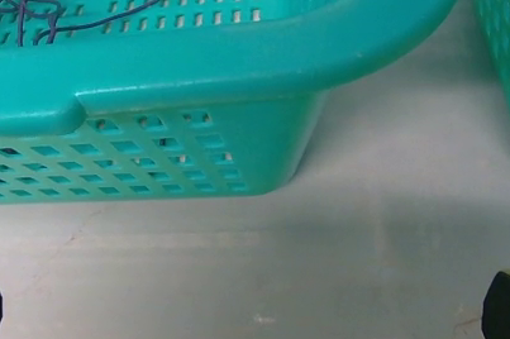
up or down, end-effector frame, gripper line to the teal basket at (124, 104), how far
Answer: Up by 4.0 cm.
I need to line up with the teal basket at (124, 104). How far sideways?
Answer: Left by 1.8 cm.
